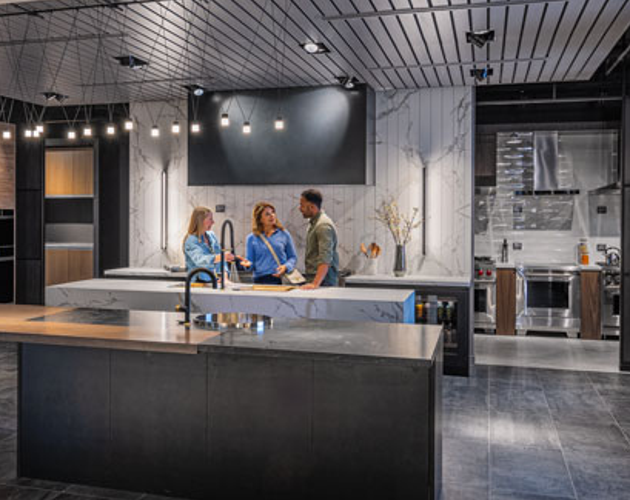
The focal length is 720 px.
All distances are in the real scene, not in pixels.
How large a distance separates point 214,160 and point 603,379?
4732mm

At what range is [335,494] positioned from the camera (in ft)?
12.2

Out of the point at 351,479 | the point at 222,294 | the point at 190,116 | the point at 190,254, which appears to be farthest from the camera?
the point at 190,116

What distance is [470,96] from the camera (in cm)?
811

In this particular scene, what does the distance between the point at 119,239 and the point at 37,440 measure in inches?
208

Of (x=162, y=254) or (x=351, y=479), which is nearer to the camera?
(x=351, y=479)

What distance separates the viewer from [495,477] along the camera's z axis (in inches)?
176

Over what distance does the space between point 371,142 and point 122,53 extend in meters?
2.99

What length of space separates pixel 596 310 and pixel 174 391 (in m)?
7.42

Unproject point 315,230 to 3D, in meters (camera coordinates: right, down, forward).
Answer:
(-0.01, -0.19, 6.60)

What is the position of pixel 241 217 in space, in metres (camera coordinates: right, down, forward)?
(-0.92, -0.40, 8.73)

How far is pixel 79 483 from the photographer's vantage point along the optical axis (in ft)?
13.4

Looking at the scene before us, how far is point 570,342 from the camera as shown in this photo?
9.66 m

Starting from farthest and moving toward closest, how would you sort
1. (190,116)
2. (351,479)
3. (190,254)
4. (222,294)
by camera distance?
(190,116) > (190,254) > (222,294) > (351,479)

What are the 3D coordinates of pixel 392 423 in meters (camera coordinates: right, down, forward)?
(0.37, 0.86, 3.63)

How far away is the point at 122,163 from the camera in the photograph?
9.11m

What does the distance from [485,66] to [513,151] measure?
3.10m

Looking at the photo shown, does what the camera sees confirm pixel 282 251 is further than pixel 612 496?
Yes

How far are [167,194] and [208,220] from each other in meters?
2.39

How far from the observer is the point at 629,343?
782cm

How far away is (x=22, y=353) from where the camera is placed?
13.8ft

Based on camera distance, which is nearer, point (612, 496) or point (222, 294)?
point (612, 496)

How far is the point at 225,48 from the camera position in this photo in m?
6.28
